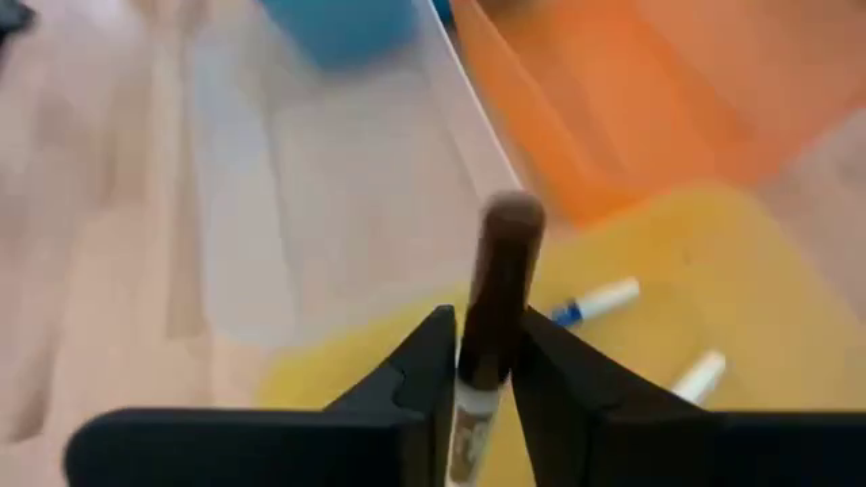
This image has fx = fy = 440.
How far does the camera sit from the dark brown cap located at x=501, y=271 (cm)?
7.9 centimeters.

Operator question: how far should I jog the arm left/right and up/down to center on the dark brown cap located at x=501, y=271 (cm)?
0.1 centimeters right, 2.4 centimeters up.

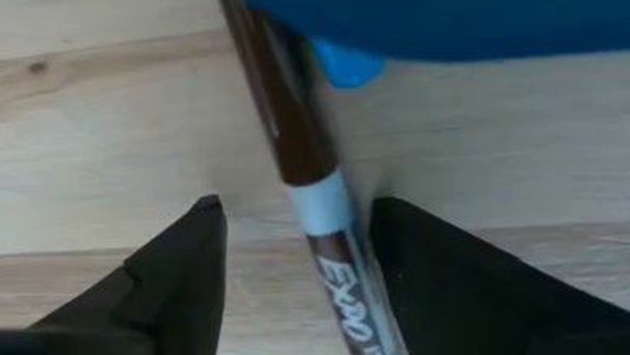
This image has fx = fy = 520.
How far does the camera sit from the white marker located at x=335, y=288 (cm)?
10.5 centimeters.

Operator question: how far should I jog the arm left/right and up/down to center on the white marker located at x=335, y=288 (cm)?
0.7 centimeters right, 1.2 centimeters down.

